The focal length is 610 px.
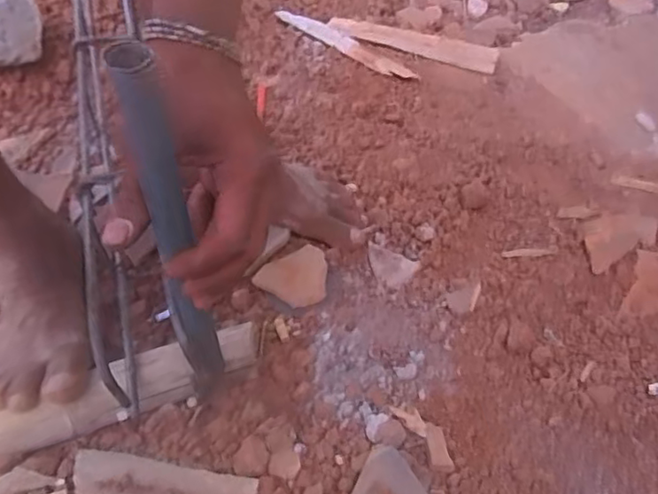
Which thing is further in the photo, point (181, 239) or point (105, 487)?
point (105, 487)

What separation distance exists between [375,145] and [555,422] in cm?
41.2

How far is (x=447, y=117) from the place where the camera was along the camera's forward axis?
0.805 m

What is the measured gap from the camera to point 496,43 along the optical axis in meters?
0.930

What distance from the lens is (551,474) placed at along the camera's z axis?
470 millimetres

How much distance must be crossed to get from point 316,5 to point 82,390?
29.81 inches

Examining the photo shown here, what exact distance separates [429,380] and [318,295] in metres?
0.150

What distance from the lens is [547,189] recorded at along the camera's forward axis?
2.322 ft

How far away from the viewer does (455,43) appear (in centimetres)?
91.3

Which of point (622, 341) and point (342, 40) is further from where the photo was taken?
point (342, 40)

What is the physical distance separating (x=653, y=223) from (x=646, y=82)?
297mm

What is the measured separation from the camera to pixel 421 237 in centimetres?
66.5

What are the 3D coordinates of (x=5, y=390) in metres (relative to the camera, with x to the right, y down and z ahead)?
(-0.253, 0.114, 0.499)

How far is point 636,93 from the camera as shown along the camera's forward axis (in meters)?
0.846

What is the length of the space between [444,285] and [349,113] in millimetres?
305

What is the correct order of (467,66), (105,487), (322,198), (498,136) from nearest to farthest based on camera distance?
(105,487), (322,198), (498,136), (467,66)

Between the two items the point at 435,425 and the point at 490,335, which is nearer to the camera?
the point at 435,425

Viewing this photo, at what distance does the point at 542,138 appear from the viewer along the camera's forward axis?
2.559ft

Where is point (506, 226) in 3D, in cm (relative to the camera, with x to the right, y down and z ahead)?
(19.7, -2.2, 66.3)

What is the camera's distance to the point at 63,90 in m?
0.899

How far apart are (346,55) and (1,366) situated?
0.606 metres

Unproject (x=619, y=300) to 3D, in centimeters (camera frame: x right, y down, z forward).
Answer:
(29.2, 5.3, 58.4)

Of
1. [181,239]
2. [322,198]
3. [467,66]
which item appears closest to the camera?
[181,239]
